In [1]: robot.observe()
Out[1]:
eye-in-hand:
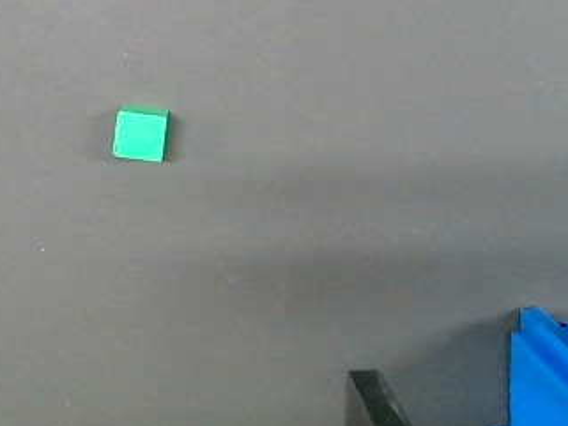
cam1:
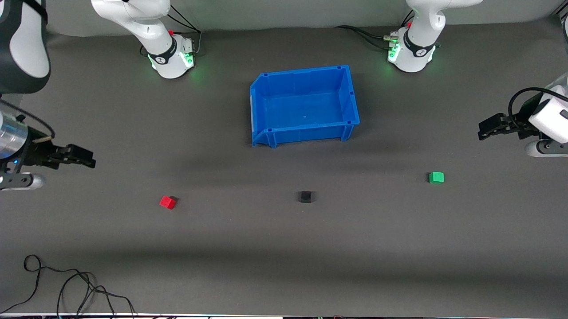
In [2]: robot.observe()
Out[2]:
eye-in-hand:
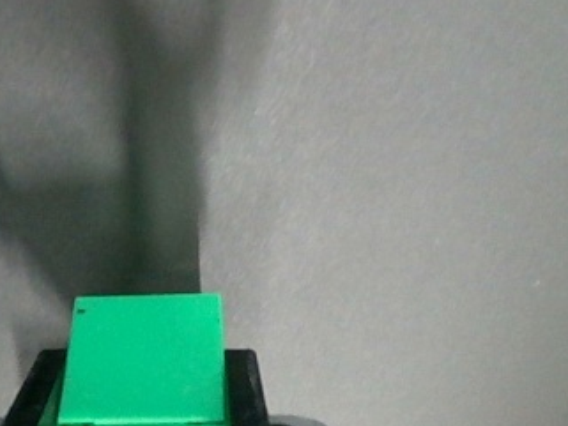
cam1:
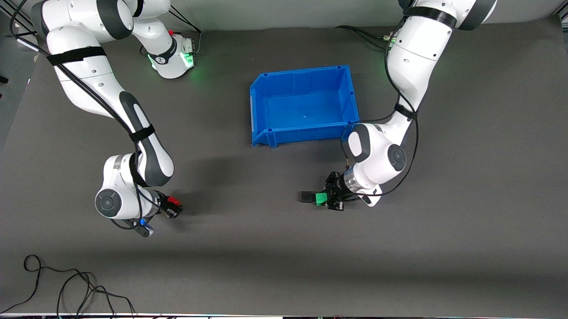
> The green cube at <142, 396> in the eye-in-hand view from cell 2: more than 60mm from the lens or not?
yes
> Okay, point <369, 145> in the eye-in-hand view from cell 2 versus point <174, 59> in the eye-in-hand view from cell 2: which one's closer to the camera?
point <174, 59> in the eye-in-hand view from cell 2
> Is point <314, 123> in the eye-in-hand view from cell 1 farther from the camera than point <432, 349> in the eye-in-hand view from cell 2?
yes
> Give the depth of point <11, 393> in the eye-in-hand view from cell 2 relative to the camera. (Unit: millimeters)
200mm
